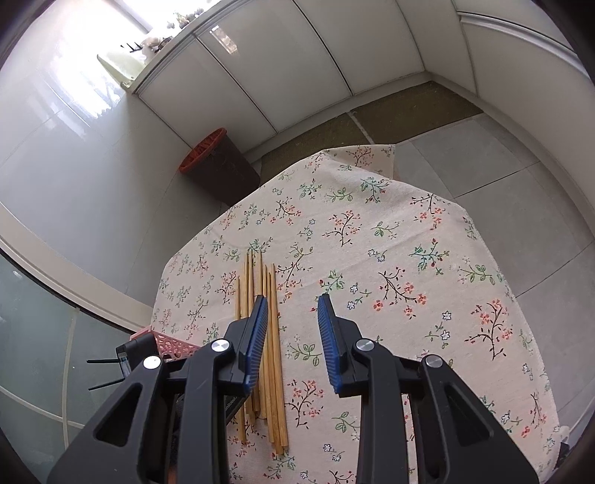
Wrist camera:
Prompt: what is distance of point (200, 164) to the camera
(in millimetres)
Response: 784 millimetres

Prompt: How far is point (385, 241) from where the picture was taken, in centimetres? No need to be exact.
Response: 25 centimetres

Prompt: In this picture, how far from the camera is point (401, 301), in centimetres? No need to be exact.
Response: 21 centimetres

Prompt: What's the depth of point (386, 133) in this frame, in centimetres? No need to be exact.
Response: 74 centimetres

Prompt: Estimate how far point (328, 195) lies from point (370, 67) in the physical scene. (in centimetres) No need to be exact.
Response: 85 centimetres

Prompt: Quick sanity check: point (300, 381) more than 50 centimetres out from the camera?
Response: no

